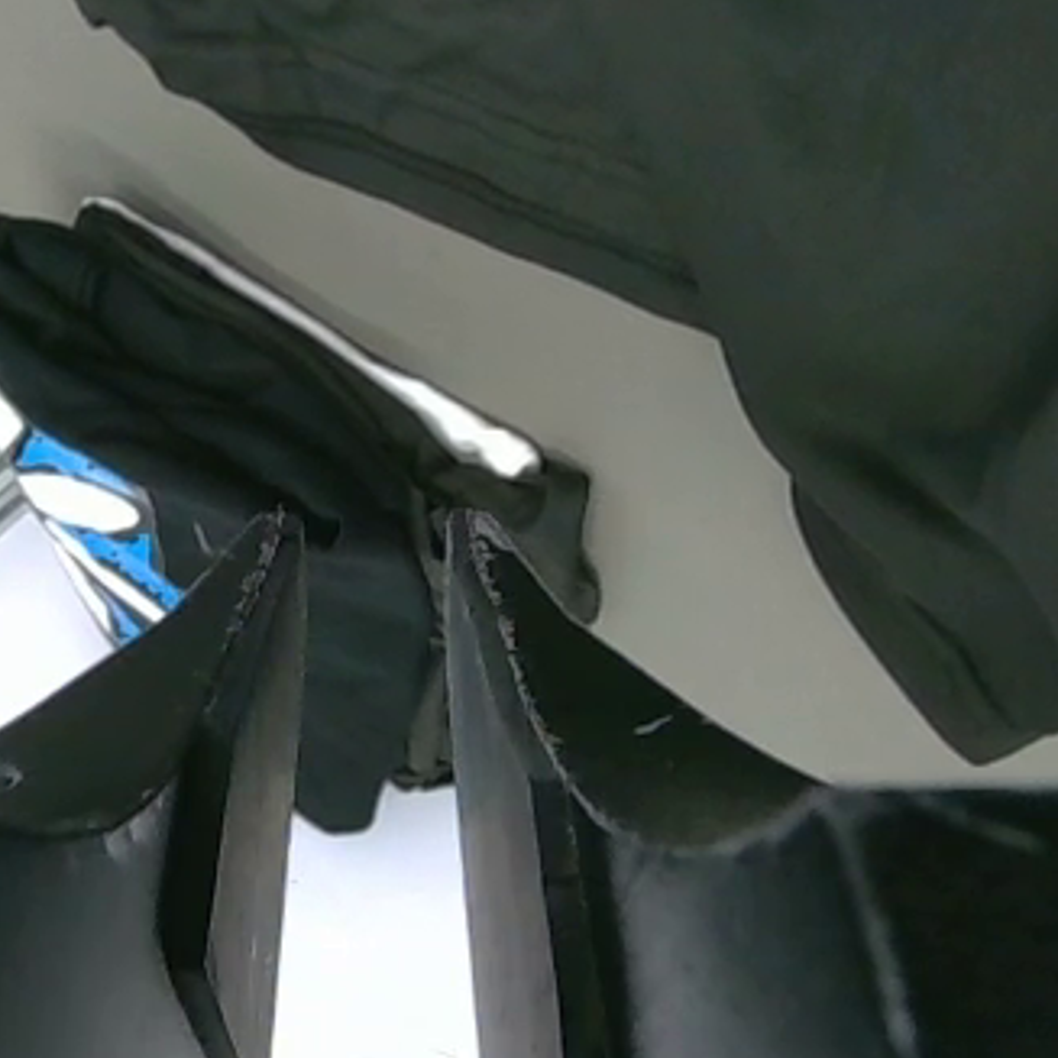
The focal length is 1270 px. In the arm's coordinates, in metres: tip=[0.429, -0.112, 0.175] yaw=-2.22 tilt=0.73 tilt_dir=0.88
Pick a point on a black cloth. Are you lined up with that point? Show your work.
Black cloth: pixel (881, 4)
Spot straight below the gripper: (941, 13)
Offset right in the picture ≈ -0.011 m
Offset up in the picture ≈ -0.002 m
Picture right, in the arm's axes = (cos(yaw), sin(yaw)) = (cos(-2.22), sin(-2.22)) = (-0.605, -0.797)
Picture up, in the arm's axes = (-sin(yaw), cos(yaw)) = (0.797, -0.605)
Move = offset right · picture right + offset up · picture up = -0.011 · (-0.605, -0.797) + (-0.002) · (0.797, -0.605) = (0.005, 0.010) m
Goal = tip + move = (0.429, -0.112) + (0.005, 0.010) = (0.434, -0.102) m
Distance to move = √(0.005² + 0.010²) = 0.011 m
Lined up (within 0.02 m)? 0.011 < 0.02, so yes
